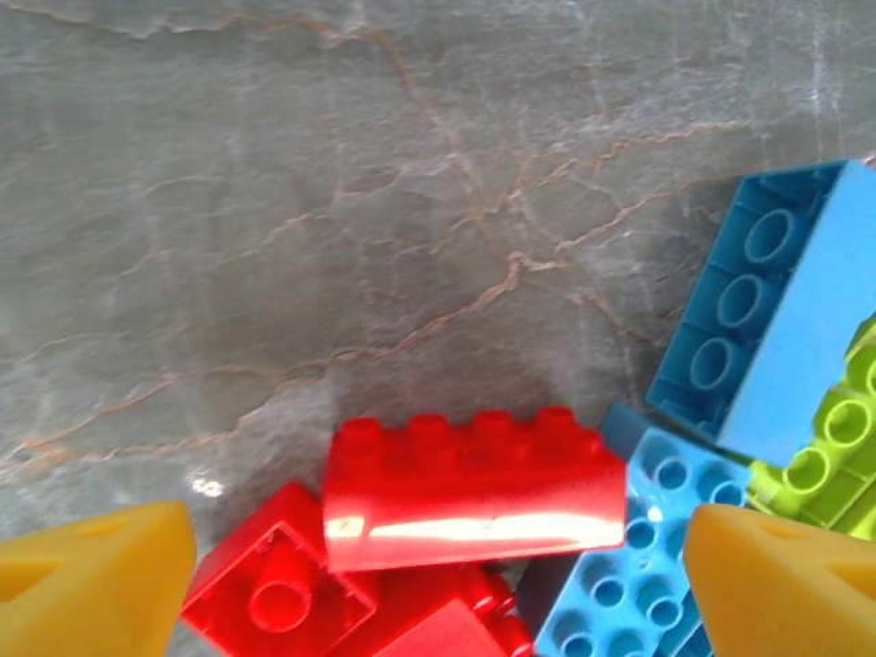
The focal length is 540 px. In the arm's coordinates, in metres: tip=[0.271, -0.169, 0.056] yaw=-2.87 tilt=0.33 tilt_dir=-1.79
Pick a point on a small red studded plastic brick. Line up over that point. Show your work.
Small red studded plastic brick: at (440, 609)
Going straight down, the gripper lands at: (427, 490)
Gap right in the image ≈ 0.003 m
Gap up in the image ≈ -0.027 m
Image right, in the arm's axes = (cos(yaw), sin(yaw)) = (cos(-2.87), sin(-2.87)) = (-0.963, -0.268)
Image up, in the arm's axes = (-sin(yaw), cos(yaw)) = (0.268, -0.963)
Move = gap right × image right + gap up × image up = 0.003 × (-0.963, -0.268) + (-0.027) × (0.268, -0.963) = (-0.010, 0.025) m
Goal = tip + move = (0.271, -0.169) + (-0.010, 0.025) = (0.261, -0.144) m
Distance to move = √((-0.010)² + 0.025²) = 0.027 m
Lined up before moving (within 0.02 m)? 0.027 ≥ 0.02, so no
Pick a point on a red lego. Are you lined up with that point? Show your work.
Red lego: at (497, 486)
Going straight down, the gripper lands at: (427, 490)
Gap right in the image ≈ 0.015 m
Gap up in the image ≈ 0.000 m
Image right, in the arm's axes = (cos(yaw), sin(yaw)) = (cos(-2.87), sin(-2.87)) = (-0.963, -0.268)
Image up, in the arm's axes = (-sin(yaw), cos(yaw)) = (0.268, -0.963)
Move = gap right × image right + gap up × image up = 0.015 × (-0.963, -0.268) + 0.000 × (0.268, -0.963) = (-0.014, -0.004) m
Goal = tip + move = (0.271, -0.169) + (-0.014, -0.004) = (0.257, -0.173) m
Distance to move = √((-0.014)² + (-0.004)²) = 0.015 m
Lined up (within 0.02 m)? 0.015 < 0.02, so yes
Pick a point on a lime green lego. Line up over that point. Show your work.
Lime green lego: at (826, 489)
Going straight down, the gripper lands at: (427, 490)
Gap right in the image ≈ 0.112 m
Gap up in the image ≈ -0.019 m
Image right, in the arm's axes = (cos(yaw), sin(yaw)) = (cos(-2.87), sin(-2.87)) = (-0.963, -0.268)
Image up, in the arm's axes = (-sin(yaw), cos(yaw)) = (0.268, -0.963)
Move = gap right × image right + gap up × image up = 0.112 × (-0.963, -0.268) + (-0.019) × (0.268, -0.963) = (-0.113, -0.012) m
Goal = tip + move = (0.271, -0.169) + (-0.113, -0.012) = (0.158, -0.181) m
Distance to move = √((-0.113)² + (-0.012)²) = 0.114 m
Lined up before moving (within 0.02 m)? 0.114 ≥ 0.02, so no
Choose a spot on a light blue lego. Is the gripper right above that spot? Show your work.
Light blue lego: at (783, 294)
Going straight down, the gripper lands at: (427, 490)
Gap right in the image ≈ 0.075 m
Gap up in the image ≈ 0.037 m
Image right, in the arm's axes = (cos(yaw), sin(yaw)) = (cos(-2.87), sin(-2.87)) = (-0.963, -0.268)
Image up, in the arm's axes = (-sin(yaw), cos(yaw)) = (0.268, -0.963)
Move = gap right × image right + gap up × image up = 0.075 × (-0.963, -0.268) + 0.037 × (0.268, -0.963) = (-0.062, -0.056) m
Goal = tip + move = (0.271, -0.169) + (-0.062, -0.056) = (0.209, -0.225) m
Distance to move = √((-0.062)² + (-0.056)²) = 0.084 m
Lined up (within 0.02 m)? 0.084 ≥ 0.02, so no
